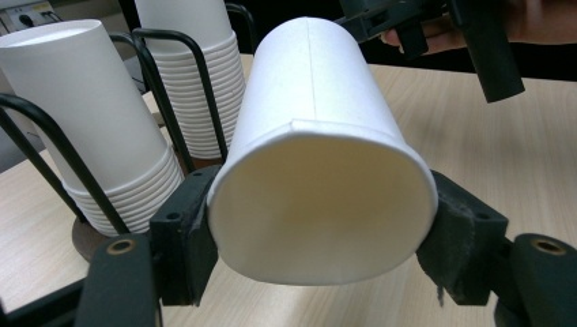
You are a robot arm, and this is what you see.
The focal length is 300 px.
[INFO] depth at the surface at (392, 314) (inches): 6.6
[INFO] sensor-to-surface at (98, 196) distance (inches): 6.5
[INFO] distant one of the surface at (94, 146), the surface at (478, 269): surface at (94, 146)
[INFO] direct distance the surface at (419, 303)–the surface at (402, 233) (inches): 4.8
